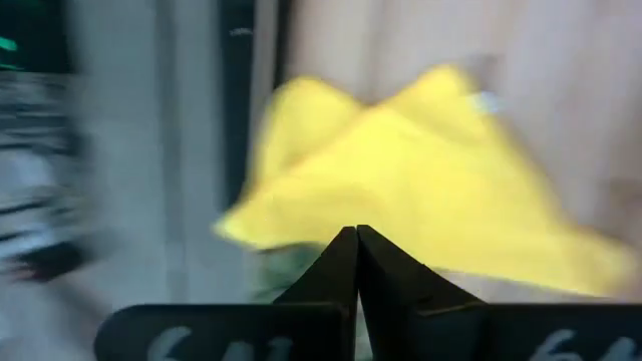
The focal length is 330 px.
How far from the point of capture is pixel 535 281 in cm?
29.7

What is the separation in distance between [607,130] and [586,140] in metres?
0.015

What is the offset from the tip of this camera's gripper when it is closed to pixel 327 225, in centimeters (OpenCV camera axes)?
(-0.6, 2.7, 25.5)

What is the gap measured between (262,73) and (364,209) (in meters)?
0.202

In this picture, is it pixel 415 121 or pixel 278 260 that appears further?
pixel 278 260

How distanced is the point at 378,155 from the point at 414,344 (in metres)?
0.283

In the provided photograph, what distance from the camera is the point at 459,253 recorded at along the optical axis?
324 millimetres

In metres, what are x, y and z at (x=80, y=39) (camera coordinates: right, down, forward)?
(-1.282, -0.763, 1.694)

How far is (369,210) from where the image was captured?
0.352 metres

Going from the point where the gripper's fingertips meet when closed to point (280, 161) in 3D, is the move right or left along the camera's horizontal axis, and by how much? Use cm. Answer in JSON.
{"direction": "left", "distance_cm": 6.2}

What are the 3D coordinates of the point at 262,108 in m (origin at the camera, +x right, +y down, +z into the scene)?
(-0.075, -0.092, 0.398)

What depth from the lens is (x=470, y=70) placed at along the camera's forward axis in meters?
0.292

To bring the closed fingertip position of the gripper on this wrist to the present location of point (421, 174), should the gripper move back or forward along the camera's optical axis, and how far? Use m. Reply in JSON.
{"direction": "forward", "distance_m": 0.209}

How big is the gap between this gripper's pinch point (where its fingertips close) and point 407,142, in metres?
0.218

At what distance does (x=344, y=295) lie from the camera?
0.062m

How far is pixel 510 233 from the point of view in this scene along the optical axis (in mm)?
297

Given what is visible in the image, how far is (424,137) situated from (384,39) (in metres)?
0.110

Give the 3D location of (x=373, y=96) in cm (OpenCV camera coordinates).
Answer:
(5.2, -9.2, 34.2)

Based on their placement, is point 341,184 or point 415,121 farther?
point 341,184

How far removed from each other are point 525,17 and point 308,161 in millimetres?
241

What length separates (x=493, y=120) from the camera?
289 millimetres

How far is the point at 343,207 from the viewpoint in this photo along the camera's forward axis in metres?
0.363

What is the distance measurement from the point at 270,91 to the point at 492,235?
0.934ft

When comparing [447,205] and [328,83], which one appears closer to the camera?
[447,205]

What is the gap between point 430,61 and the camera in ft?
1.007
